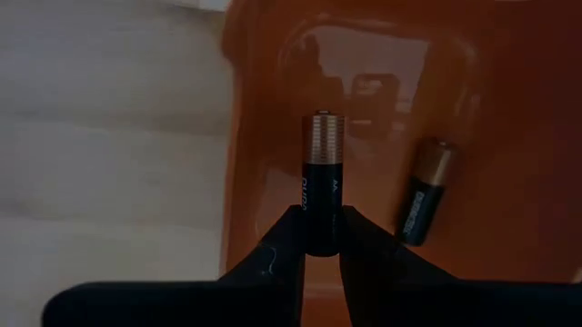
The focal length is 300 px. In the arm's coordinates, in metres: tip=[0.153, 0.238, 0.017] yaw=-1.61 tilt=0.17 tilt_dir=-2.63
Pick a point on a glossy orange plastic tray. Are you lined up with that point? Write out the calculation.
Glossy orange plastic tray: pixel (382, 109)
Where the gripper would land: (322, 216)
Error right in the picture ~ 0.028 m
Error up in the picture ~ 0.032 m
Picture right, in the arm's axes = (cos(yaw), sin(yaw)) = (cos(-1.61), sin(-1.61)) = (-0.039, -0.999)
Picture up, in the arm's axes = (-sin(yaw), cos(yaw)) = (0.999, -0.039)
Move = error right * picture right + error up * picture up = 0.028 * (-0.039, -0.999) + 0.032 * (0.999, -0.039) = (0.031, -0.029) m
Goal = tip + move = (0.153, 0.238) + (0.031, -0.029) = (0.184, 0.209) m
Distance to move = sqrt(0.031**2 + (-0.029)**2) = 0.042 m
Lined up (within 0.02 m)? 0.042 >= 0.02, so no
